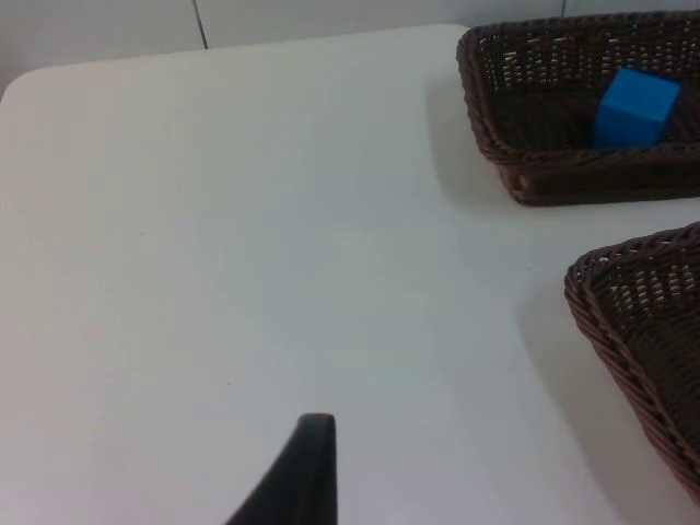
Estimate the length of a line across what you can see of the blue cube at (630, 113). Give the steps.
Physical size ≈ 5.0 cm
Endpoints: (600, 103), (664, 125)
Size in pixels = √((664 − 600)² + (125 − 103)²) = 68 px
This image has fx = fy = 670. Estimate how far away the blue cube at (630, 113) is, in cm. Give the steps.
Distance from the camera = focal length × physical size / size in pixels = 670 × 5.0 / 68 = 49.3 cm
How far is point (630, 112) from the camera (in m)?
0.519
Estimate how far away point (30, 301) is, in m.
0.521
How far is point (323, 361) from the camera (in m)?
0.469
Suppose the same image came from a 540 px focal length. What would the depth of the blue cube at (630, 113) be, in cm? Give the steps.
Distance from the camera = focal length × physical size / size in pixels = 540 × 5.0 / 68 = 39.7 cm
